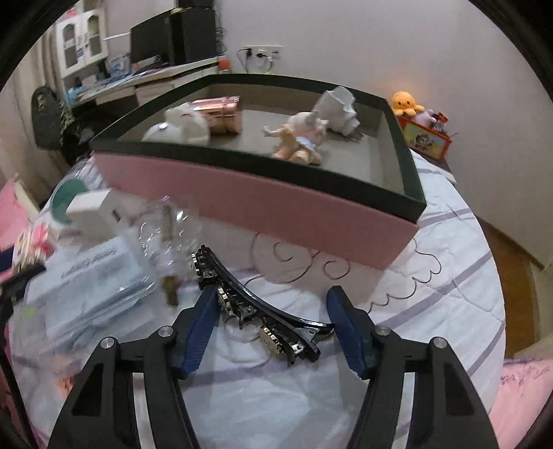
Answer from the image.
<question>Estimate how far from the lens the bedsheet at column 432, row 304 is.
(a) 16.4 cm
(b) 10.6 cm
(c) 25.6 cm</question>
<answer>b</answer>
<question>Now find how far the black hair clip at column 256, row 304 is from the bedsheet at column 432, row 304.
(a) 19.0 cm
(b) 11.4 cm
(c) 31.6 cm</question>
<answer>b</answer>
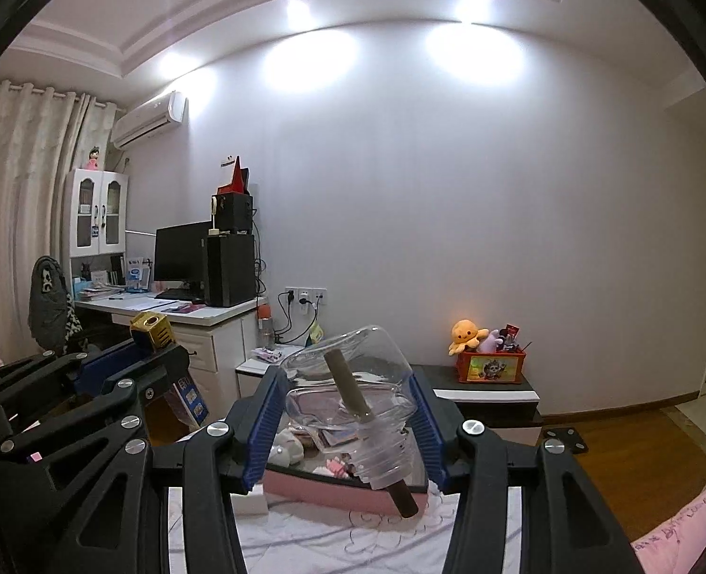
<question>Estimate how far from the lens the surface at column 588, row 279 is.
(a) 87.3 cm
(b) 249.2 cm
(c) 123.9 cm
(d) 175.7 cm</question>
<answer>c</answer>
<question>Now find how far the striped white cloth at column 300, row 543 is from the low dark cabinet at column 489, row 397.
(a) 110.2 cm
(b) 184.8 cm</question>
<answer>a</answer>
